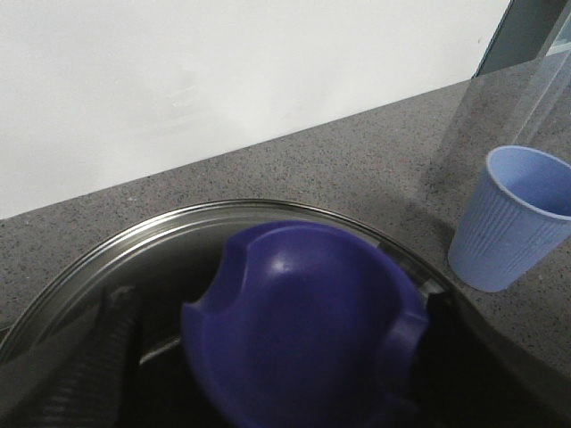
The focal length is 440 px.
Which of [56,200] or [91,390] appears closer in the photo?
[91,390]

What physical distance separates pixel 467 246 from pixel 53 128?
0.335 metres

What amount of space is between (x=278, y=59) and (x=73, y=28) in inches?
7.30

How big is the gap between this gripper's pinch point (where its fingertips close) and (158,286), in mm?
73

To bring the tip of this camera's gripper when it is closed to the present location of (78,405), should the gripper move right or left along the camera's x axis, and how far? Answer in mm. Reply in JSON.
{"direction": "left", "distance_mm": 36}

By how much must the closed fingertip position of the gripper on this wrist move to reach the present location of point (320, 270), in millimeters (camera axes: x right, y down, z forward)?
(10, -12, 7)

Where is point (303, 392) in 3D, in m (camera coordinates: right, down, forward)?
(0.004, 0.045, 0.101)

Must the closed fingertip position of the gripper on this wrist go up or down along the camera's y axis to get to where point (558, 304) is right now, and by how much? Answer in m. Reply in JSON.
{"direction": "down", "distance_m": 0.061}

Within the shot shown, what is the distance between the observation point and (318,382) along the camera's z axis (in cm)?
10.4

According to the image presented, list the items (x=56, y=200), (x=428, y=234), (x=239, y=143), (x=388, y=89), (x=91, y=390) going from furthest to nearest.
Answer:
(x=388, y=89) → (x=239, y=143) → (x=428, y=234) → (x=56, y=200) → (x=91, y=390)

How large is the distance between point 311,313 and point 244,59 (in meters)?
0.321

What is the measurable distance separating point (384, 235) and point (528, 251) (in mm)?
190

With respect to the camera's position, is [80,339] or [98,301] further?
[98,301]

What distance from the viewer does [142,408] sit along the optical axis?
0.149m

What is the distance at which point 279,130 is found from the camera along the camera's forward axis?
0.493m

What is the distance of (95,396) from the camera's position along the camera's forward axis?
0.085 metres

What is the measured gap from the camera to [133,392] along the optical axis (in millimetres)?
106

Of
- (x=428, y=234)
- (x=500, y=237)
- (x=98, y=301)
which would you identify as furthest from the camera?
(x=428, y=234)

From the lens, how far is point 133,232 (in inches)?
6.85

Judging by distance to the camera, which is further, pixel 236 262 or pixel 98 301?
pixel 98 301

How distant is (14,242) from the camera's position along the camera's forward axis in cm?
33.5

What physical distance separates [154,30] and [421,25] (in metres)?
0.333

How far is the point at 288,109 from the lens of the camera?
478mm

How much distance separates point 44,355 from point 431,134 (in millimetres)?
541

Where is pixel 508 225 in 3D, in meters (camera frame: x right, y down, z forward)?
(0.162, 0.021, 0.321)

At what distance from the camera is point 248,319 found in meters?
0.110

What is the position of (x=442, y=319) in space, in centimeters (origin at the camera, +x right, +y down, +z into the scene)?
(3.5, 2.8, 10.0)
